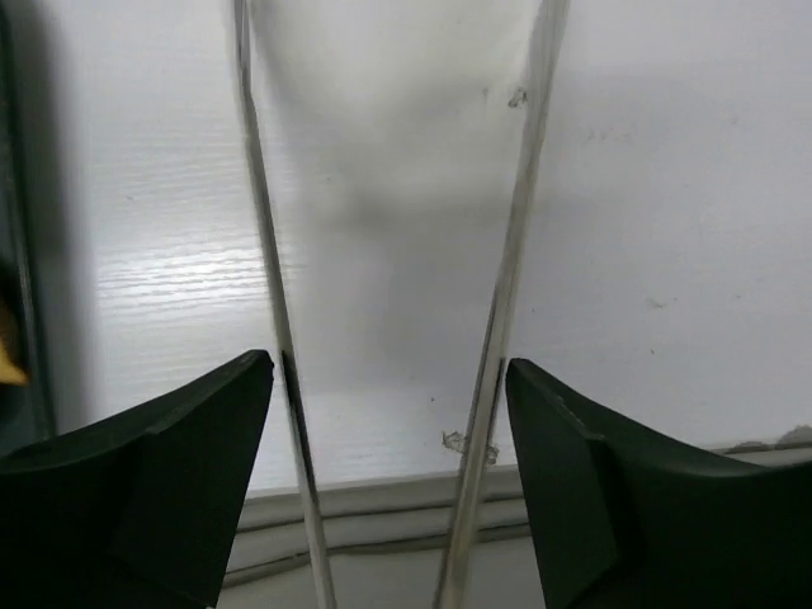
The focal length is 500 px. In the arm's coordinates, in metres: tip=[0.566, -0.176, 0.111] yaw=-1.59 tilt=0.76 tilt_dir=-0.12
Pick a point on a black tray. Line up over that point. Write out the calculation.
Black tray: at (27, 418)
Spot straight below the gripper: (376, 321)
Gap right in the picture ≈ -0.159 m
Gap up in the picture ≈ -0.044 m
Picture right, in the arm's axes = (cos(yaw), sin(yaw)) = (cos(-1.59), sin(-1.59)) = (-0.019, -1.000)
Picture up, in the arm's axes = (-sin(yaw), cos(yaw)) = (1.000, -0.019)
Move = gap right × picture right + gap up × picture up = -0.159 × (-0.019, -1.000) + (-0.044) × (1.000, -0.019) = (-0.041, 0.160) m
Goal = tip + move = (0.566, -0.176) + (-0.041, 0.160) = (0.525, -0.016) m
Length of the move = √((-0.041)² + 0.160²) = 0.165 m
Lined up already (within 0.02 m)? 0.165 ≥ 0.02, so no
